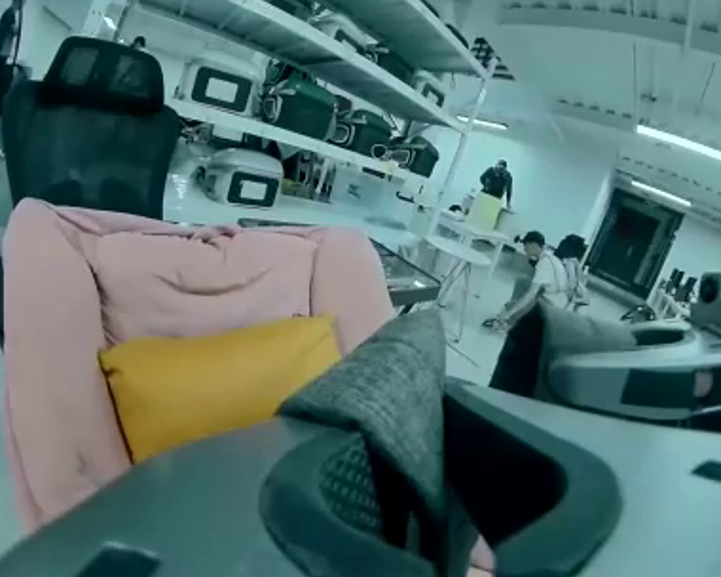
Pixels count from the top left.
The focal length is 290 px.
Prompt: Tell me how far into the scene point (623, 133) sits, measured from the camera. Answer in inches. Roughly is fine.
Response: About 101 in

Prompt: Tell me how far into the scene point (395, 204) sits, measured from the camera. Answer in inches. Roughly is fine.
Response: About 74 in

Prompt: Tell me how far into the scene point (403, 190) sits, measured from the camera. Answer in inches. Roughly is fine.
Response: About 72 in

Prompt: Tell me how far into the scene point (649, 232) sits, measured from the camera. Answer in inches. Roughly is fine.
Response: About 130 in

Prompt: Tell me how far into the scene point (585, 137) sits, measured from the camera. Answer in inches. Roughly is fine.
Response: About 129 in

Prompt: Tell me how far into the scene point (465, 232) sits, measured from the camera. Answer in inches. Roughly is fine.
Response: About 90 in

